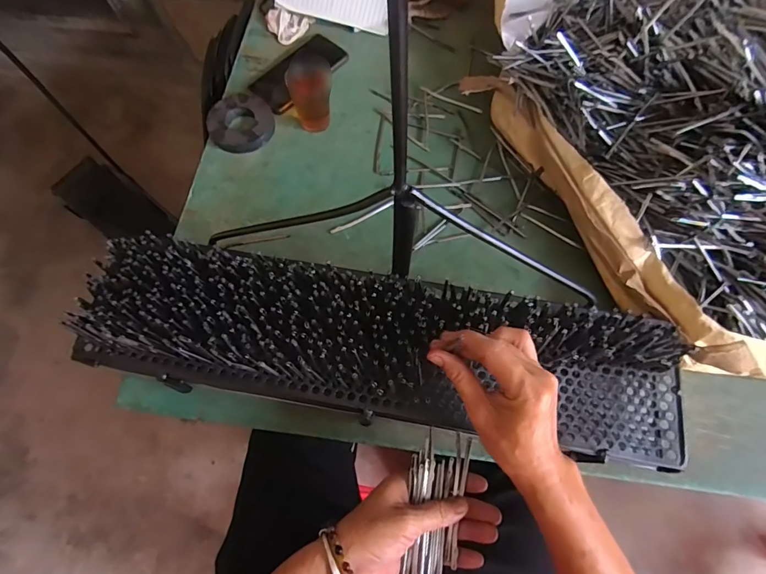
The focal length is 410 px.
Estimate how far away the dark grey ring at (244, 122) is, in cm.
60.7
